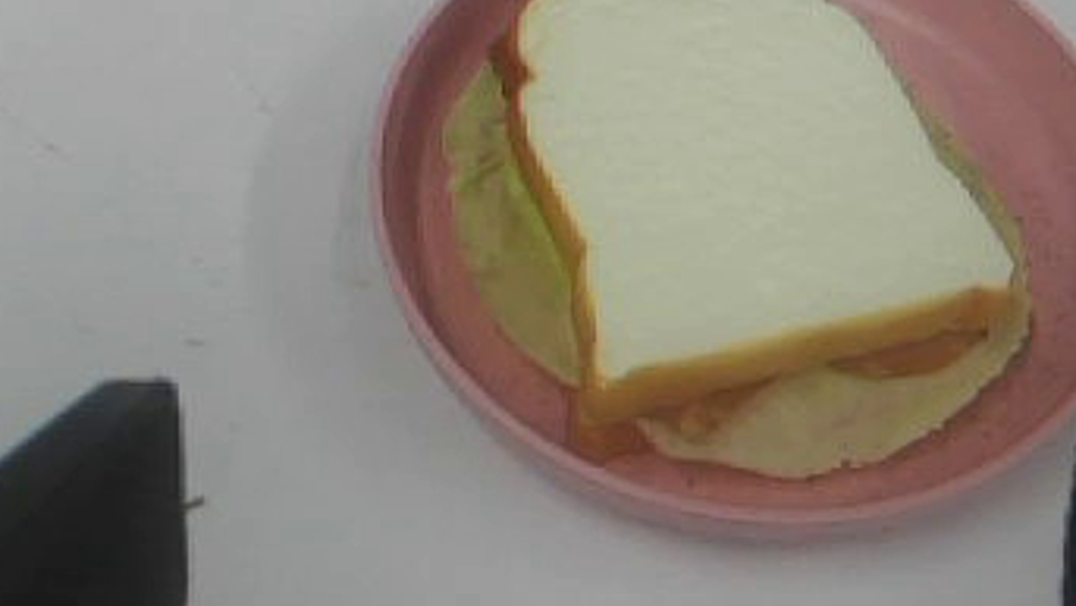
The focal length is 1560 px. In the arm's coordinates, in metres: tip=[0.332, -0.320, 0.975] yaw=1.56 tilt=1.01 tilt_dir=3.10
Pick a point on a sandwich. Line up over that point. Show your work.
Sandwich: at (745, 171)
Where the gripper would land: below the picture
Offset right in the picture ≈ 0.045 m
Offset up in the picture ≈ 0.169 m
Picture right, in the arm's axes = (cos(yaw), sin(yaw)) = (cos(1.56), sin(1.56)) = (0.011, 1.000)
Picture up, in the arm's axes = (-sin(yaw), cos(yaw)) = (-1.000, 0.011)
Move = offset right · picture right + offset up · picture up = 0.045 · (0.011, 1.000) + 0.169 · (-1.000, 0.011) = (-0.169, 0.047) m
Goal = tip + move = (0.332, -0.320) + (-0.169, 0.047) = (0.163, -0.273) m
Length of the move = √((-0.169)² + 0.047²) = 0.175 m
Lined up before moving (within 0.02 m)? 0.175 ≥ 0.02, so no
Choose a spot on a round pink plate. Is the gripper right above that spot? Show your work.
Round pink plate: at (1052, 124)
Where the gripper would land: below the picture
Offset right in the picture ≈ 0.140 m
Offset up in the picture ≈ 0.212 m
Picture right, in the arm's axes = (cos(yaw), sin(yaw)) = (cos(1.56), sin(1.56)) = (0.011, 1.000)
Picture up, in the arm's axes = (-sin(yaw), cos(yaw)) = (-1.000, 0.011)
Move = offset right · picture right + offset up · picture up = 0.140 · (0.011, 1.000) + 0.212 · (-1.000, 0.011) = (-0.210, 0.142) m
Goal = tip + move = (0.332, -0.320) + (-0.210, 0.142) = (0.122, -0.178) m
Length of the move = √((-0.210)² + 0.142²) = 0.254 m
Lined up (within 0.02 m)? 0.254 ≥ 0.02, so no
